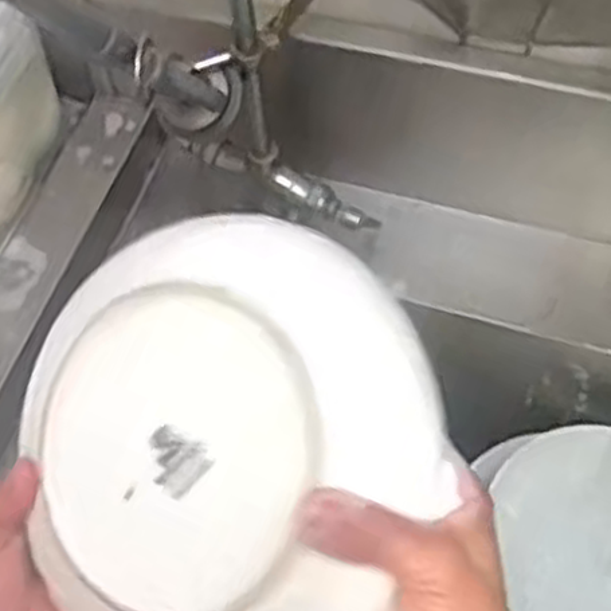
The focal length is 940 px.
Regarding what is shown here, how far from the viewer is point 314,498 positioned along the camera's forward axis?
0.407 meters

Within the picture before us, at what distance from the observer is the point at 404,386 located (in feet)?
1.425

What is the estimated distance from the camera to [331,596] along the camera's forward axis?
42.1 centimetres

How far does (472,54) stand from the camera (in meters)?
0.696

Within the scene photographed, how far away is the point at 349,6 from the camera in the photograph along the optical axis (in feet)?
2.279

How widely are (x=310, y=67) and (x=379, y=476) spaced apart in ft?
1.545

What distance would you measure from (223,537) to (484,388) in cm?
44.3

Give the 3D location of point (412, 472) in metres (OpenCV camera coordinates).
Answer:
(0.047, 0.071, 0.423)

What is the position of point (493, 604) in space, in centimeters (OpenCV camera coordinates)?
(7.9, 12.4, 41.5)

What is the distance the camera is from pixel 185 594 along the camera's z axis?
0.439 meters

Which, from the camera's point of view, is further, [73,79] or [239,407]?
[73,79]

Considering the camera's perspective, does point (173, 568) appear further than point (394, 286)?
No

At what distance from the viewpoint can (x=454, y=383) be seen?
83.2 cm

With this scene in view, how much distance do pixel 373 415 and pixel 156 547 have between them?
119mm

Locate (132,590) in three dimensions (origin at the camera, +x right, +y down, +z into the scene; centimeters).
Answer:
(-7.9, 12.8, 44.9)

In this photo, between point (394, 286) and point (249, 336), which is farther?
point (394, 286)

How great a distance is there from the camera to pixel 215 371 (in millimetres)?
442

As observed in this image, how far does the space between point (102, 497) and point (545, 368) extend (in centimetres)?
46.8

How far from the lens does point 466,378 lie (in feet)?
2.723

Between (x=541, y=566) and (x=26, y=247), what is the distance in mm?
486

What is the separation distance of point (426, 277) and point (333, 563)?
410 mm
